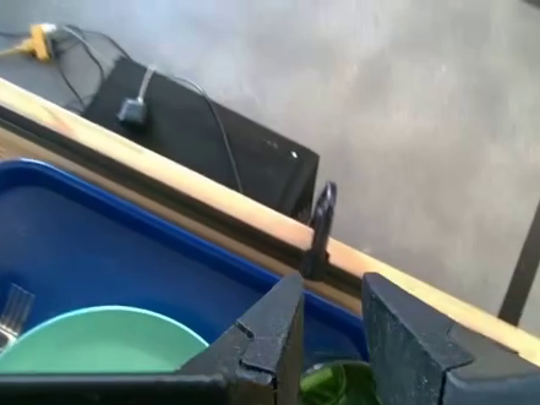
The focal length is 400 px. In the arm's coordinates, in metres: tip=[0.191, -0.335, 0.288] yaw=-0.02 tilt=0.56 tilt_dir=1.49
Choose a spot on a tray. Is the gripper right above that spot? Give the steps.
Tray: at (31, 225)
Going straight down, the gripper lands at: (298, 298)
Offset right in the picture ~ -0.266 m
Offset up in the picture ~ 0.070 m
Picture right, in the arm's axes = (cos(yaw), sin(yaw)) = (cos(-0.02), sin(-0.02)) = (1.000, -0.020)
Picture up, in the arm's axes = (-sin(yaw), cos(yaw)) = (0.020, 1.000)
Move = offset right * picture right + offset up * picture up = -0.266 * (1.000, -0.020) + 0.070 * (0.020, 1.000) = (-0.265, 0.075) m
New position = tip + move = (0.191, -0.335) + (-0.265, 0.075) = (-0.074, -0.260) m
Distance to move = sqrt((-0.265)**2 + 0.075**2) = 0.275 m
Lined up (within 0.02 m)? 0.275 >= 0.02, so no
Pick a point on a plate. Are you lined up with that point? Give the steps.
Plate: at (104, 338)
Going straight down, the gripper lands at: (298, 298)
Offset right in the picture ~ -0.181 m
Offset up in the picture ~ -0.038 m
Picture right, in the arm's axes = (cos(yaw), sin(yaw)) = (cos(-0.02), sin(-0.02)) = (1.000, -0.020)
Picture up, in the arm's axes = (-sin(yaw), cos(yaw)) = (0.020, 1.000)
Move = offset right * picture right + offset up * picture up = -0.181 * (1.000, -0.020) + (-0.038) * (0.020, 1.000) = (-0.182, -0.034) m
New position = tip + move = (0.191, -0.335) + (-0.182, -0.034) = (0.009, -0.369) m
Distance to move = sqrt((-0.182)**2 + (-0.034)**2) = 0.185 m
Lined up (within 0.02 m)? 0.185 >= 0.02, so no
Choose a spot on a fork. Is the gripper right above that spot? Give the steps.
Fork: at (4, 332)
Going straight down, the gripper lands at: (298, 298)
Offset right in the picture ~ -0.278 m
Offset up in the picture ~ -0.033 m
Picture right, in the arm's axes = (cos(yaw), sin(yaw)) = (cos(-0.02), sin(-0.02)) = (1.000, -0.020)
Picture up, in the arm's axes = (-sin(yaw), cos(yaw)) = (0.020, 1.000)
Move = offset right * picture right + offset up * picture up = -0.278 * (1.000, -0.020) + (-0.033) * (0.020, 1.000) = (-0.279, -0.027) m
New position = tip + move = (0.191, -0.335) + (-0.279, -0.027) = (-0.088, -0.362) m
Distance to move = sqrt((-0.279)**2 + (-0.027)**2) = 0.280 m
Lined up (within 0.02 m)? 0.280 >= 0.02, so no
